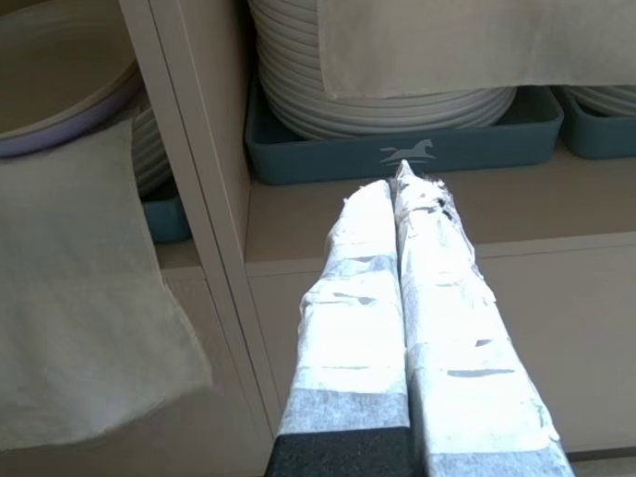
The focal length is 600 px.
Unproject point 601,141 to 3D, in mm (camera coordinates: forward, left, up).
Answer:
(455, -224, 77)

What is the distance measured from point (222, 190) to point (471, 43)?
0.648ft

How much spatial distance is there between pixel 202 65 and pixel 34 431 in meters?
0.349

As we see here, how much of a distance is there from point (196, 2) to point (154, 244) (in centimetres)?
17.6

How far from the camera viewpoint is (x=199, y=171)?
14.62 inches

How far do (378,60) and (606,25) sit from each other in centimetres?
15.5

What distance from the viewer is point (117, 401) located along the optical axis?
48.3cm

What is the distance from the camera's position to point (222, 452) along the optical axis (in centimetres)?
61.5

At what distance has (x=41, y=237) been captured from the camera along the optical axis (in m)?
0.427

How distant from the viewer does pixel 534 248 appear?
0.420 metres

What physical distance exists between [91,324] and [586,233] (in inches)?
14.51

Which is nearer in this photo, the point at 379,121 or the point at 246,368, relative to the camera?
the point at 379,121

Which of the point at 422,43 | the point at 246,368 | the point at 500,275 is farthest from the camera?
the point at 246,368

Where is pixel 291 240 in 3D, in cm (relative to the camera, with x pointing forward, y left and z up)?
(43.8, 1.9, -0.1)

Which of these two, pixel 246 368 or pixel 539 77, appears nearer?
pixel 539 77

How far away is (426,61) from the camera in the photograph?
0.410 meters

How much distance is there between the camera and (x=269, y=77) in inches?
18.36

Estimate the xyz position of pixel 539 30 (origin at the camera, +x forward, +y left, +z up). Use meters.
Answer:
(0.396, -0.153, 0.143)

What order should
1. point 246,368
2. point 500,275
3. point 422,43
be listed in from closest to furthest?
point 422,43, point 500,275, point 246,368

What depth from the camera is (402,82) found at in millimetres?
419

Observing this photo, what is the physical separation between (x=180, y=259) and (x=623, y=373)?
0.408 meters

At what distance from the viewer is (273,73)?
45.8cm

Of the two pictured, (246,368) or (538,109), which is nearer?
(538,109)
